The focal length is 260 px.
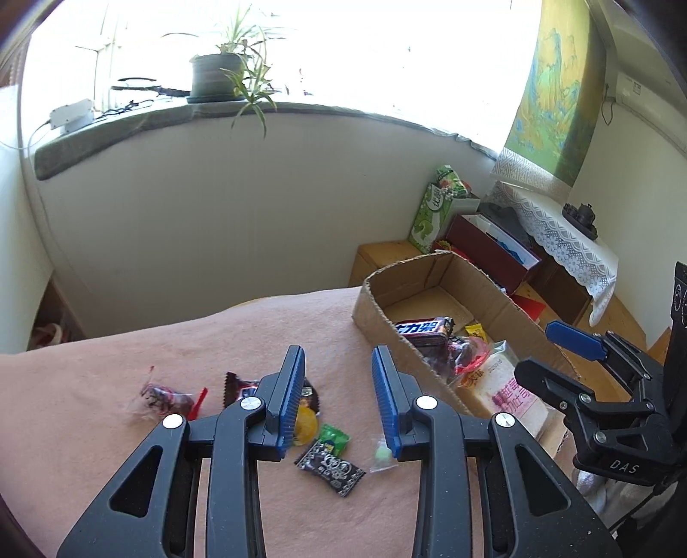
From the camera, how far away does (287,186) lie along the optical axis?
0.608 metres

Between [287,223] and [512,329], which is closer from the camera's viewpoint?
[512,329]

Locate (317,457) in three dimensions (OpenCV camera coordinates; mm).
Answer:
(-16, 133, 172)

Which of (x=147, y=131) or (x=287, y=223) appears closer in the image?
(x=147, y=131)

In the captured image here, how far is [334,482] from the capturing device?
16.0 cm

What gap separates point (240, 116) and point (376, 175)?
41.1cm

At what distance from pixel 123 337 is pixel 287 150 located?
0.507m

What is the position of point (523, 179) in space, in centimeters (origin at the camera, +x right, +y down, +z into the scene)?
(91.3, -52.3, 100.1)

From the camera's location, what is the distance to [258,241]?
673 millimetres

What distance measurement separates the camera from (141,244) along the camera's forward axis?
49.9 centimetres

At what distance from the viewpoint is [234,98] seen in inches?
16.56

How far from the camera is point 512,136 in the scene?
2.538 ft

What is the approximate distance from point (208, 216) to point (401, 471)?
0.609 meters

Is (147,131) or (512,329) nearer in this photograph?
(512,329)

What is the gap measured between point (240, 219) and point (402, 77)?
136.7 cm

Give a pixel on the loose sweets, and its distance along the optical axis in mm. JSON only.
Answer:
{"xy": [331, 466], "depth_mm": 167}

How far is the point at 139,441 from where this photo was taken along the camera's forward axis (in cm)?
14.7

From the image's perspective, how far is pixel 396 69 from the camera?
3.720 feet
